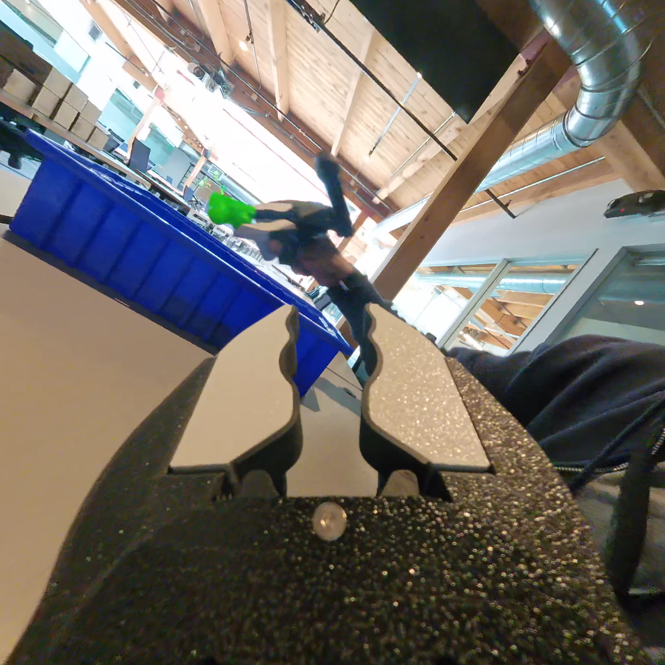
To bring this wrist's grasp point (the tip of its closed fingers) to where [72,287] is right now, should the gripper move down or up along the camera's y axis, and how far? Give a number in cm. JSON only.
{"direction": "up", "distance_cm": 3.3}

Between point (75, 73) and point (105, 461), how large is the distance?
743.7 cm

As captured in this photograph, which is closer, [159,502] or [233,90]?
[159,502]

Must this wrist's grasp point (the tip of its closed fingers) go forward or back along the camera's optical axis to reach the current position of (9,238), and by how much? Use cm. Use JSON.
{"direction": "forward", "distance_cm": 13.7}

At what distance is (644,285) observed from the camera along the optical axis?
7.066ft

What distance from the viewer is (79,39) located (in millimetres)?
4628

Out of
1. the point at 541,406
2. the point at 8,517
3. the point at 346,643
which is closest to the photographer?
the point at 346,643

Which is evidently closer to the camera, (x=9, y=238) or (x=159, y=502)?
(x=159, y=502)

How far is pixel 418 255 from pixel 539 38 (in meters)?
1.544

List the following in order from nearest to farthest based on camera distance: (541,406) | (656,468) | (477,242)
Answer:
(656,468)
(541,406)
(477,242)

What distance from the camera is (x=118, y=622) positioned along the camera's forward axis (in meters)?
0.038

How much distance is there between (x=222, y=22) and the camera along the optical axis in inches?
163.37

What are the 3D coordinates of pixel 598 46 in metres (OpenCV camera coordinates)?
(1.248, -1.340, 1.308)

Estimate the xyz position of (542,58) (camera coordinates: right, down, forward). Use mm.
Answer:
(1252, -1631, 1660)

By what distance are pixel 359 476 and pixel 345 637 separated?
11.93 inches

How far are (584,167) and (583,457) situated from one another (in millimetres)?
3697

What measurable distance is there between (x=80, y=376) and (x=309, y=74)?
5.387m

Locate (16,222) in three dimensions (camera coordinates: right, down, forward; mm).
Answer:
(-332, -115, 293)

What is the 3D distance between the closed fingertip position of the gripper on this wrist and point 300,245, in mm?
327

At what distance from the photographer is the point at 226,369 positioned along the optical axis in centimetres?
8.7

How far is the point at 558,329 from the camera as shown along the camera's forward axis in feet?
7.787

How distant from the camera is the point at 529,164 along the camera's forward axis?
2.213 meters

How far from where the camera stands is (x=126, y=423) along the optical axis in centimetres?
18.0

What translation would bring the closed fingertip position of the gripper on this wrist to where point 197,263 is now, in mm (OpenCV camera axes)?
(-160, -70, 190)

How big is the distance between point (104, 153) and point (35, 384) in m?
2.860

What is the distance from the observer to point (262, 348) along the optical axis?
0.096 metres

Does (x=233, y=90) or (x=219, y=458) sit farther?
(x=233, y=90)
